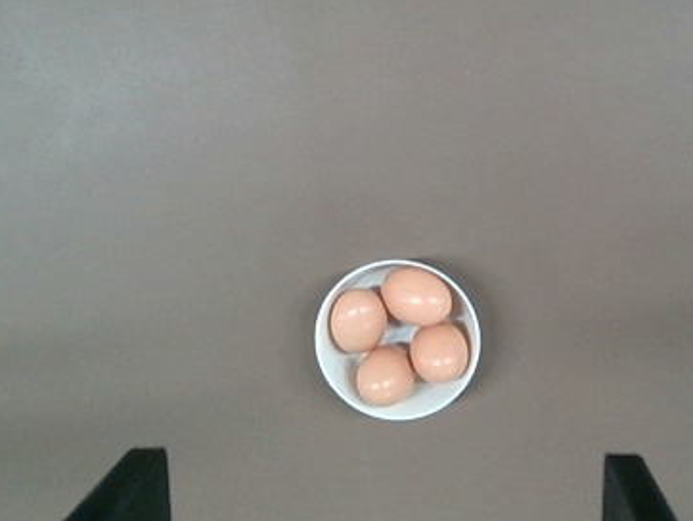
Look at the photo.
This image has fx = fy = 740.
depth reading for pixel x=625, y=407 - 57 cm
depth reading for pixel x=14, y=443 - 65 cm
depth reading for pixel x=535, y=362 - 57 cm
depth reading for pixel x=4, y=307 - 63 cm
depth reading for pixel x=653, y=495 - 13 cm
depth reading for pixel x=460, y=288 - 57 cm
